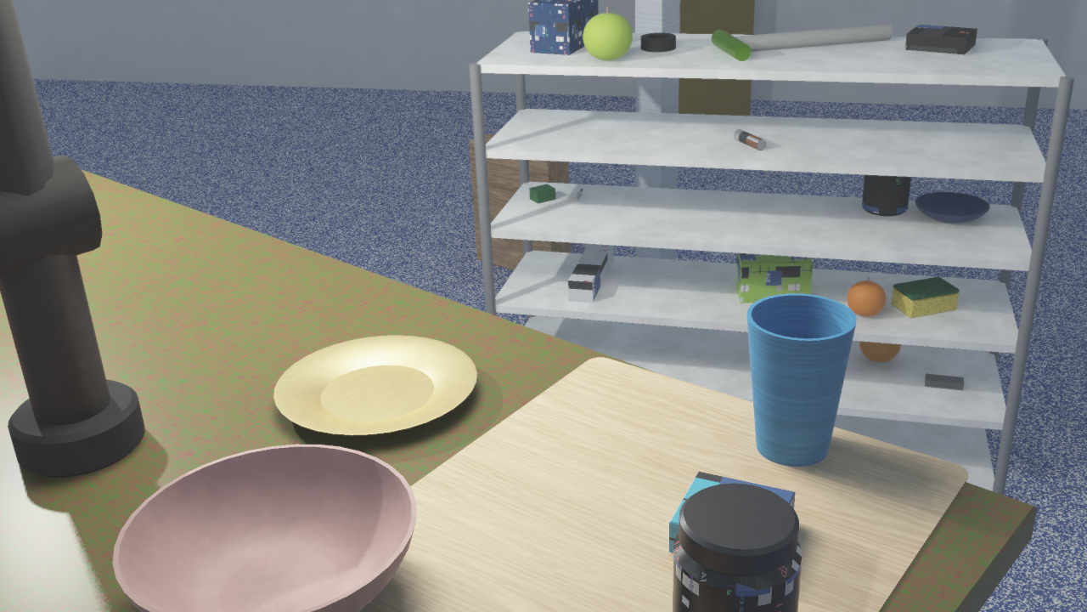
A straight line from the jar at pixel (736, 552) to the point at (459, 313) would be 57.0 centimetres long.
Comparing how far the jar at pixel (736, 552) and the plate at pixel (375, 385) are from the camera, the nearer is the jar.
Relative to the camera, the bowl at pixel (269, 534) sits at a depth of 72.3 centimetres.
Between the point at (48, 417) and the point at (459, 313), the one that comes first in depth is the point at (48, 417).
Straight-line distance, the plate at pixel (375, 385) to the bowl at pixel (269, 534): 20.6 centimetres.
Looking at the point at (752, 89) and the cup at pixel (797, 373), what sits nearer the lens is the cup at pixel (797, 373).
